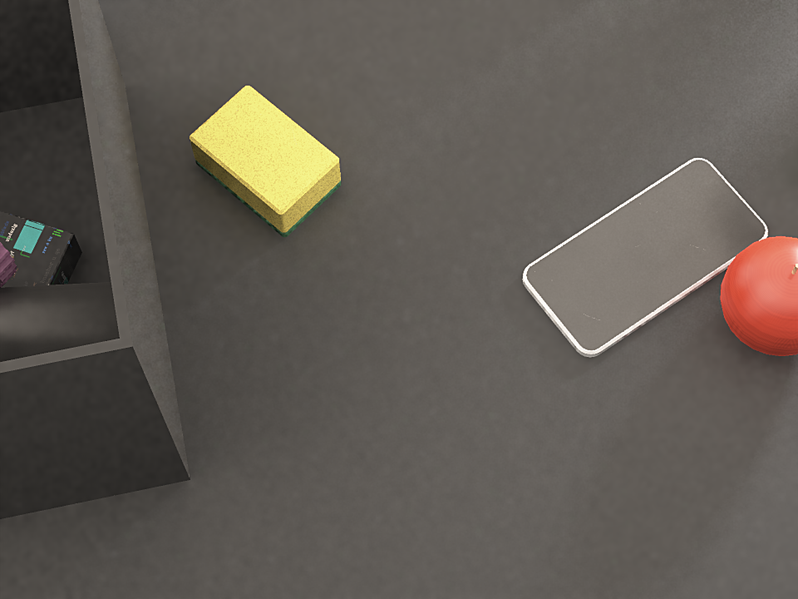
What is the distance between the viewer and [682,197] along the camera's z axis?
1.052 meters

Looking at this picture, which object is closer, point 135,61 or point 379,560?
point 379,560

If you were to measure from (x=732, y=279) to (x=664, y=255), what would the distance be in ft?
0.219

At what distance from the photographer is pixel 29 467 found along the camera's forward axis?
902mm

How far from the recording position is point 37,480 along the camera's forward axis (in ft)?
3.034

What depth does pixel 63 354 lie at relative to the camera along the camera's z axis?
0.780 metres

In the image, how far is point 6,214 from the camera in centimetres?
102.5

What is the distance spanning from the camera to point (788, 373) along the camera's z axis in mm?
1008

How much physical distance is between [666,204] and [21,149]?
447mm

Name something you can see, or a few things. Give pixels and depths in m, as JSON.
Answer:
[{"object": "phone", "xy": [642, 256], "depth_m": 1.034}]

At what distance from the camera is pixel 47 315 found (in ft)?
3.076

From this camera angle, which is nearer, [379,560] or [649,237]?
[379,560]

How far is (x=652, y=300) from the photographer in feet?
3.350

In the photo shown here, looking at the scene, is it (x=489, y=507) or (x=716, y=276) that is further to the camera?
(x=716, y=276)

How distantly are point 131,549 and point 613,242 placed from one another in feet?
1.224

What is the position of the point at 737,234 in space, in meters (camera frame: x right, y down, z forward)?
(0.228, -0.044, 1.041)

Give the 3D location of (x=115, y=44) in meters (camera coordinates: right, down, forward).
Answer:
(-0.205, -0.184, 1.117)

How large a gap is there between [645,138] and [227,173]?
0.292 metres
